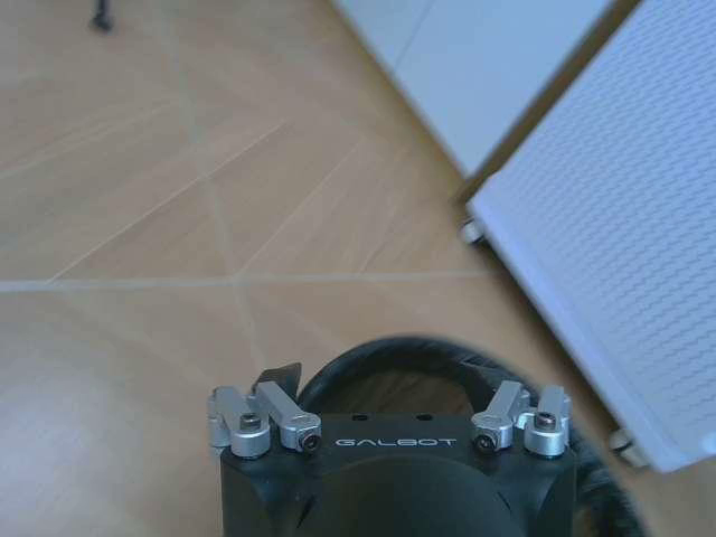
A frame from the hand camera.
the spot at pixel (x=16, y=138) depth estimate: 568mm
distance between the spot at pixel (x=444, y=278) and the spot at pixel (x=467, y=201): 262mm
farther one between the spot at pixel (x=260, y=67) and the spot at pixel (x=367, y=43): the spot at pixel (x=367, y=43)
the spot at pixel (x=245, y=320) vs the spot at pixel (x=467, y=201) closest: the spot at pixel (x=245, y=320)
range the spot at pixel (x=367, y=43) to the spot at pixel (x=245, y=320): 986mm
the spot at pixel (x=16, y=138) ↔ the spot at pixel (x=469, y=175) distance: 776mm
